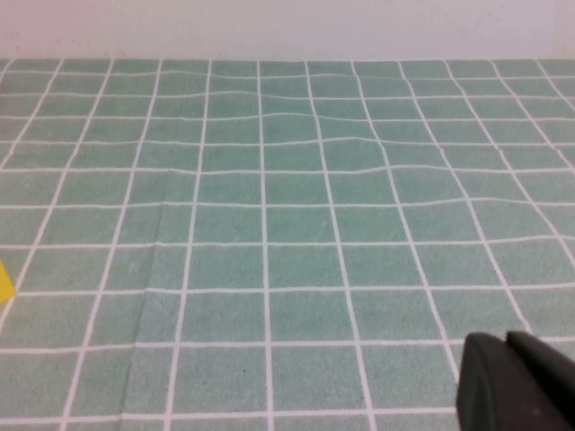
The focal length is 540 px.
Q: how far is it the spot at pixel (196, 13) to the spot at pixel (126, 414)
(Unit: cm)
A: ~42.6 cm
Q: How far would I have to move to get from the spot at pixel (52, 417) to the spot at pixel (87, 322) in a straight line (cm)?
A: ~5.8 cm
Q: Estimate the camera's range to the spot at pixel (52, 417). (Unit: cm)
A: ~26.5 cm
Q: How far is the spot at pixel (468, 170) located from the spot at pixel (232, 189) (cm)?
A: ~19.5 cm
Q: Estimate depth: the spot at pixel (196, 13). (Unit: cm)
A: ~56.1 cm
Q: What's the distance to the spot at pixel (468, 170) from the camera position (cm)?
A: ~44.7 cm
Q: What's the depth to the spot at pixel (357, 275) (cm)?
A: ~34.8 cm
